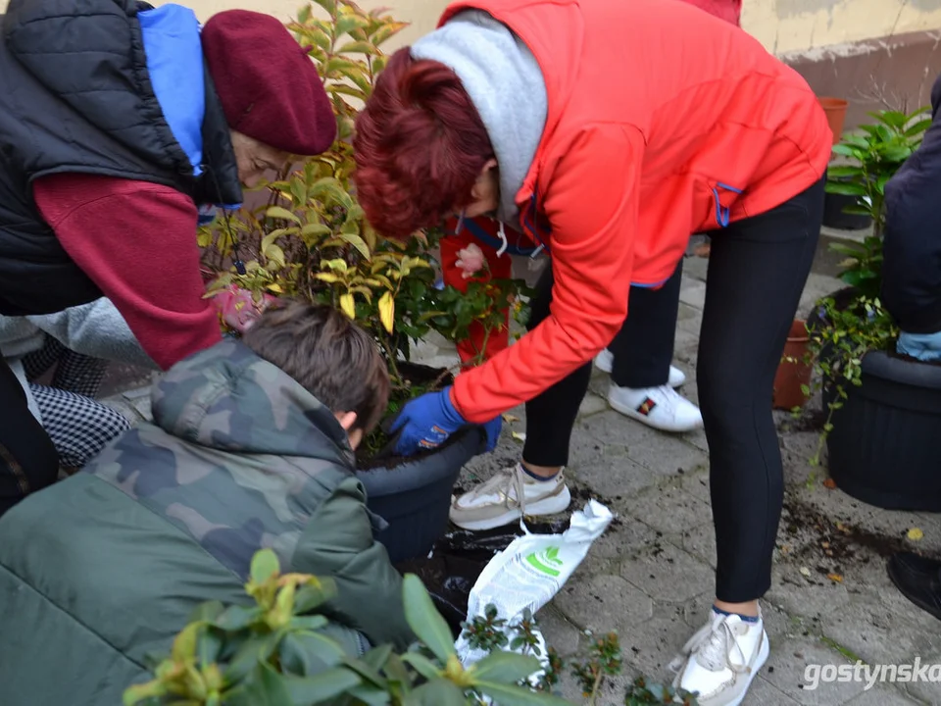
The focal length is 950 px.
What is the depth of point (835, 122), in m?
5.32
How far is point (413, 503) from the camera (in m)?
2.25
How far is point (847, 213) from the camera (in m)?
5.55
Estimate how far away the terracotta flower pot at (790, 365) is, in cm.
351.0
